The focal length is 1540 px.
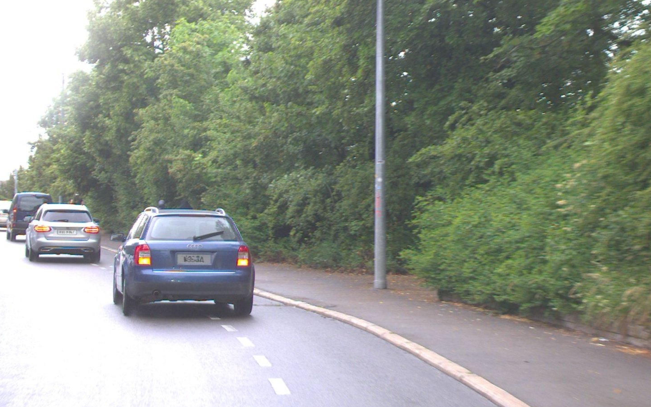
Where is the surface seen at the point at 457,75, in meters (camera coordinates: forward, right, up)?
(27.55, 2.37, 2.28)

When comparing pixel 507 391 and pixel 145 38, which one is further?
pixel 145 38

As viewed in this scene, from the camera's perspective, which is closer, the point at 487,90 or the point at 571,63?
the point at 571,63

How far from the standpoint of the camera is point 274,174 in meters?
39.9

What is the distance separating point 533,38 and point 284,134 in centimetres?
1397

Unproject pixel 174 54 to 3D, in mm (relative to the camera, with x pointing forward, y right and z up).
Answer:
(52662, -5150, 5042)

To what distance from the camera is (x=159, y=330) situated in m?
18.1

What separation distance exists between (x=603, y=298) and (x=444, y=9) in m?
11.2

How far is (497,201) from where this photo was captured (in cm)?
2093

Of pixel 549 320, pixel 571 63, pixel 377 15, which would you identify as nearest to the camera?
pixel 549 320

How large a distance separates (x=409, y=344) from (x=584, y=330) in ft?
7.73

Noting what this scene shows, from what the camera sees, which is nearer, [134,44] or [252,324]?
[252,324]

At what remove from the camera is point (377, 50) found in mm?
27628

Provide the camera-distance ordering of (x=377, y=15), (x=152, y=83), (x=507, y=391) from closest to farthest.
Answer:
(x=507, y=391)
(x=377, y=15)
(x=152, y=83)

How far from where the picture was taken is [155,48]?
171 ft

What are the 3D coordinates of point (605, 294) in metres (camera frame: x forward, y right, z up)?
(16.18, 2.96, -0.95)

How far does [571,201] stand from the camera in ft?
58.2

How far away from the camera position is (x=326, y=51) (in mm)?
29504

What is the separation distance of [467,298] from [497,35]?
8129 mm

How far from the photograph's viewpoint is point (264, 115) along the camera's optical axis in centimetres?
4183

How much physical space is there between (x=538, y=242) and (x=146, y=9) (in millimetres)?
35923

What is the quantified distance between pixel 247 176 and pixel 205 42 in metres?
6.62

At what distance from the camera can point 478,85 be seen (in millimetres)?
27046
